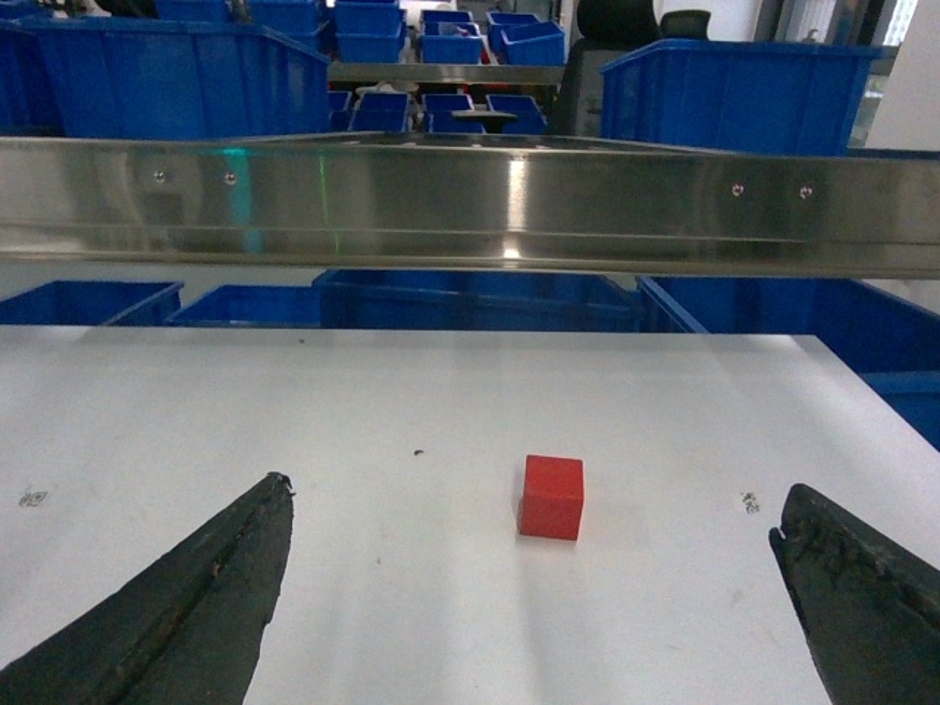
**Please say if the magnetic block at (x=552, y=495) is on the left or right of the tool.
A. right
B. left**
A.

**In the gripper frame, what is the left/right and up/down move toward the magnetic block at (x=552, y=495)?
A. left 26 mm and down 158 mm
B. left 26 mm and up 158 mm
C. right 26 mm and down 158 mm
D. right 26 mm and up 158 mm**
C.

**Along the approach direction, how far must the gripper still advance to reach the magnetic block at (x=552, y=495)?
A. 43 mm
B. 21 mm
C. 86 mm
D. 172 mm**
D.

